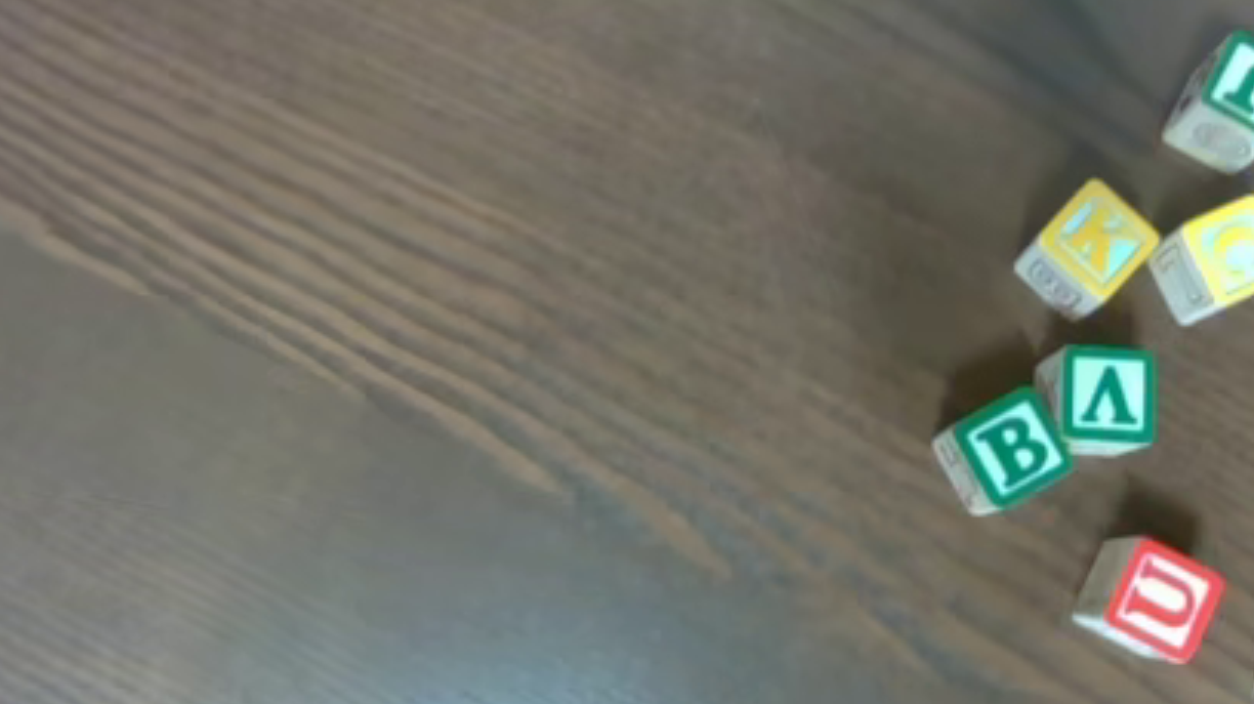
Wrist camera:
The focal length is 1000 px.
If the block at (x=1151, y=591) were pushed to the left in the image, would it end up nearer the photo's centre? yes
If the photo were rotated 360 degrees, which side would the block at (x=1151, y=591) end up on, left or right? right
